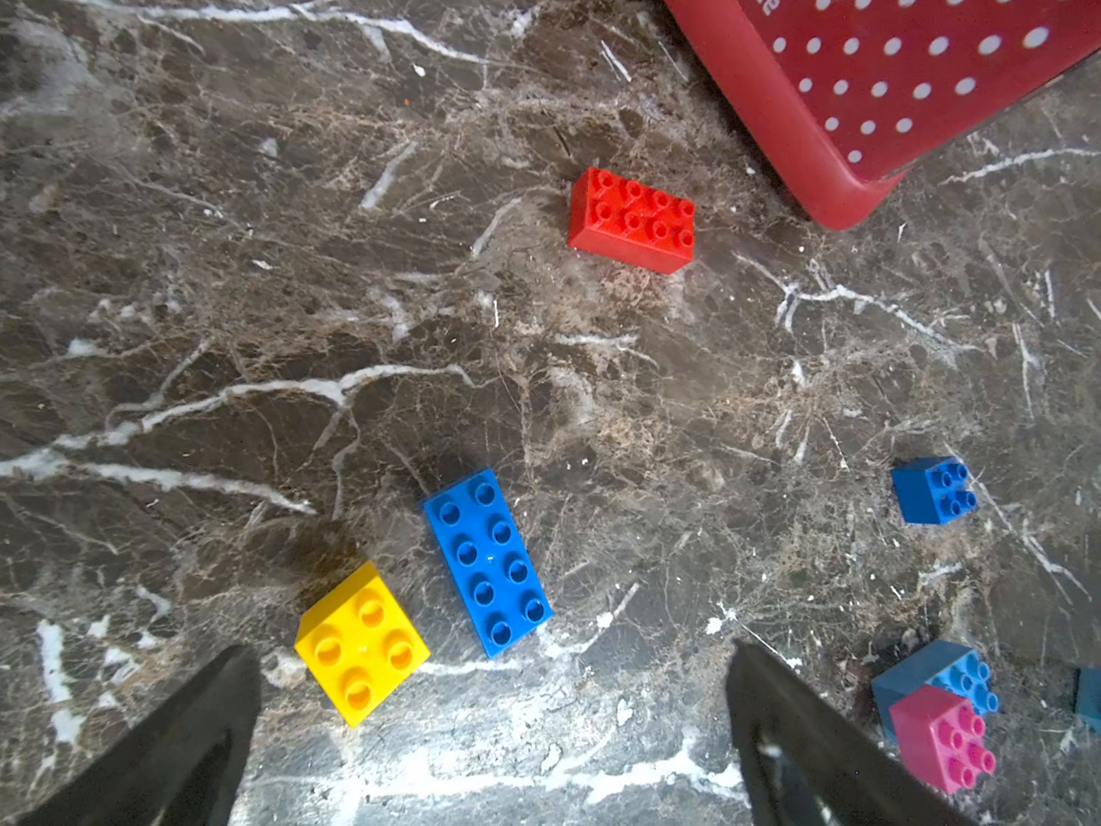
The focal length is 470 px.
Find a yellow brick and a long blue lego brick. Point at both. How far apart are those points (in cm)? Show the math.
Yellow brick: pixel (360, 643), depth ≈ 15.3 cm
Long blue lego brick: pixel (949, 666), depth ≈ 26.4 cm
Gap in the image plane ≈ 30.6 cm
Depth gap = 26.4 − 15.3 = 11.1 cm
Total distance = √(gap in the image plane² + depth gap²) = √(30.6² + 11.1²) = 32.6 cm
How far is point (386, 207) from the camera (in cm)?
21.7
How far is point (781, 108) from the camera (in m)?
0.259
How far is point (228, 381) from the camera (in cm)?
18.7
